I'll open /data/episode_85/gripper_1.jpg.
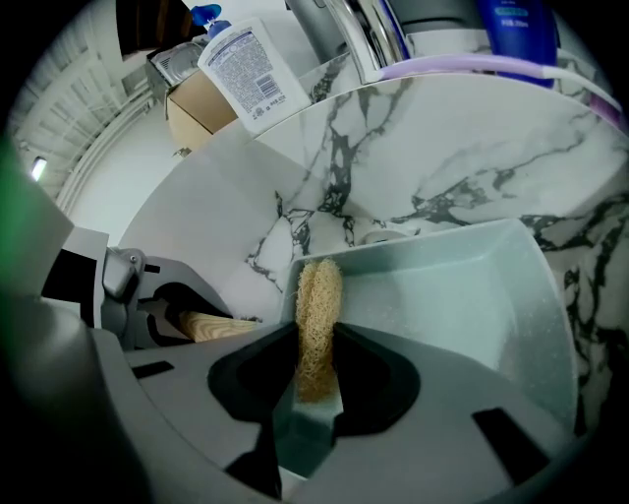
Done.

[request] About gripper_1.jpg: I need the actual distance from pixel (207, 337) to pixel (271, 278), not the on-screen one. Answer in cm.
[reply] 10.1
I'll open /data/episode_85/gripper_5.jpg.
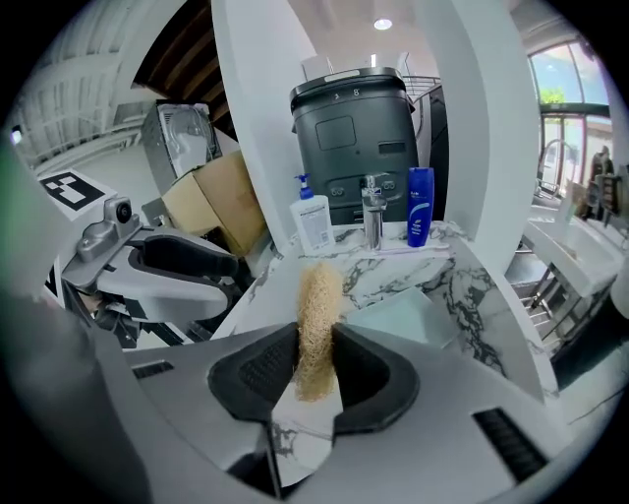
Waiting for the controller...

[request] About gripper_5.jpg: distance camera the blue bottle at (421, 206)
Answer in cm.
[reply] 26.3
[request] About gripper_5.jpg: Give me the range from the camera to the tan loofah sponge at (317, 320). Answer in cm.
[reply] 9.9
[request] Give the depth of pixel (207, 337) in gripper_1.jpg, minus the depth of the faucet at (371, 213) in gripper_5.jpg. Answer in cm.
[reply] -19.8
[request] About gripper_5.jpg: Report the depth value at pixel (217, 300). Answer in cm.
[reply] 8.8
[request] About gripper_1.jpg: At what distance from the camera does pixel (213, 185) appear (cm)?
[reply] 17.5
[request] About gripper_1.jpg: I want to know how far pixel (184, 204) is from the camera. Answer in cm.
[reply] 15.4
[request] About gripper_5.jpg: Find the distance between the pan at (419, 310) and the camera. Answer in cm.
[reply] 30.5
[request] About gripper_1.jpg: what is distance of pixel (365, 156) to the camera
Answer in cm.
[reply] 10.8
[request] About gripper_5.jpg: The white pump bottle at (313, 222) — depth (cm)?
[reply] 34.1
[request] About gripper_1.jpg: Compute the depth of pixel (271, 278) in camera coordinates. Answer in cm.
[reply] 18.7
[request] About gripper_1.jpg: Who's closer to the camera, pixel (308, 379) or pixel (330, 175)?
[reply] pixel (308, 379)
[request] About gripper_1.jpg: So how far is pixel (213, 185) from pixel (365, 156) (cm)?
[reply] 19.6
